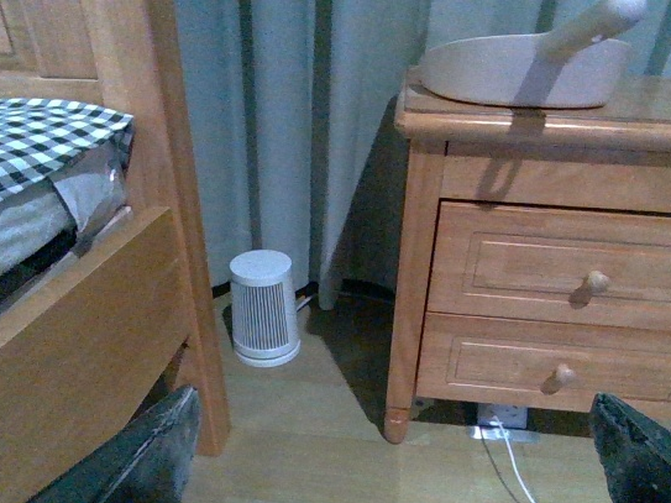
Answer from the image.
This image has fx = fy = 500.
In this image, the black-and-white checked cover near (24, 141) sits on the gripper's left.
